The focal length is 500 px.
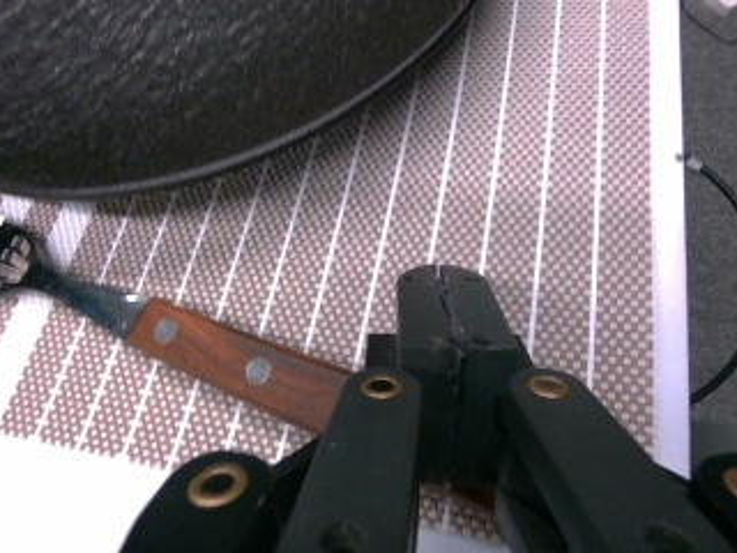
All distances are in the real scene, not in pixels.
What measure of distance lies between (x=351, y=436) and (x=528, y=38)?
132 mm

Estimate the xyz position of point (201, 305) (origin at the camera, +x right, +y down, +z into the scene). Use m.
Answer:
(-0.043, 0.007, 0.131)

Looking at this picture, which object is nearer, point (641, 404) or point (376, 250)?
point (641, 404)

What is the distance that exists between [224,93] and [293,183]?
1.23 inches

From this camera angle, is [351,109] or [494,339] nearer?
[494,339]

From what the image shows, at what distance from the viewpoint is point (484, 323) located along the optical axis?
80mm

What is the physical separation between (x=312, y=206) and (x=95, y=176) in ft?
0.174

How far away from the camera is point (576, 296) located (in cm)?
11.2

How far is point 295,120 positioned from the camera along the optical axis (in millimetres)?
119

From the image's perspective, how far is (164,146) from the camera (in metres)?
0.130

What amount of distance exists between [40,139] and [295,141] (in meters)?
0.077

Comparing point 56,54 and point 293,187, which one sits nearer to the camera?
point 293,187

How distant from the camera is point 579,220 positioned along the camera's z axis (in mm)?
119

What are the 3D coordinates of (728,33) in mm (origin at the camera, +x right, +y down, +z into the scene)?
(668, -451, 885)

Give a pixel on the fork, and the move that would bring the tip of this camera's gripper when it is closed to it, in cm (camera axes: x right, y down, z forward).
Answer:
(155, 335), offset (-6.4, 0.7, 0.7)

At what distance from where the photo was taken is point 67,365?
0.133m

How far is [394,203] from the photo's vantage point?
131 millimetres

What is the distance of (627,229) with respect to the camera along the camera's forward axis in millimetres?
116
